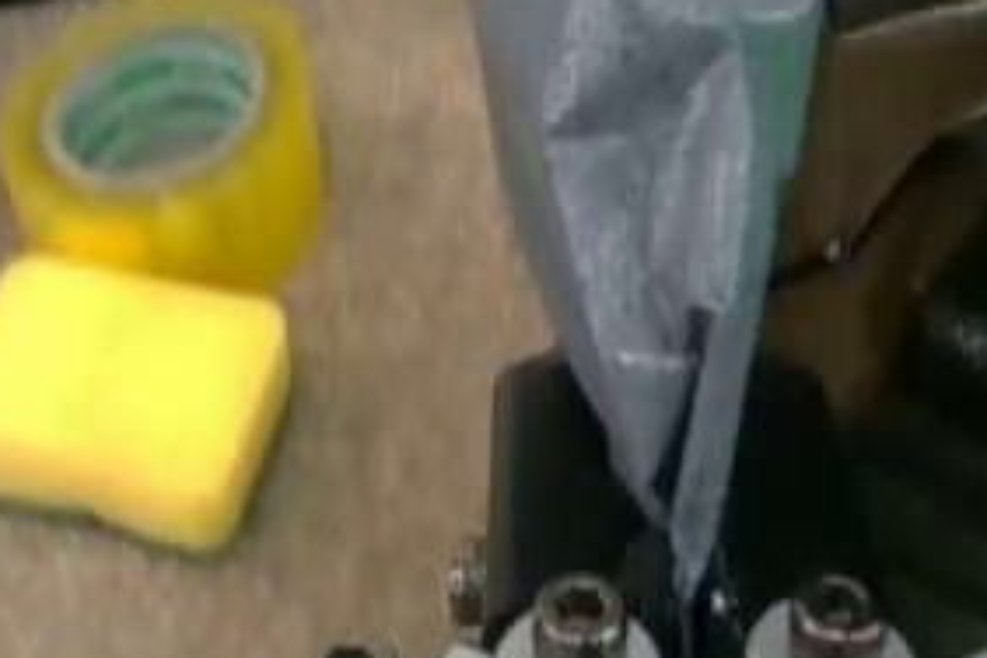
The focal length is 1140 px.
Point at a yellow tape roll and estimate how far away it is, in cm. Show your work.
Location: (127, 194)
Endpoints: (1, 136), (316, 136)
Apparent size = 316 - 1 = 315 px
True size: about 11.8 cm
Depth = focal length * true size / apparent size = 1140 * 11.8 / 315 = 42.7 cm
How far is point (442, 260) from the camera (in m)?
0.438
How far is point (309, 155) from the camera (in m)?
0.438
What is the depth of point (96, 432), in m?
0.354
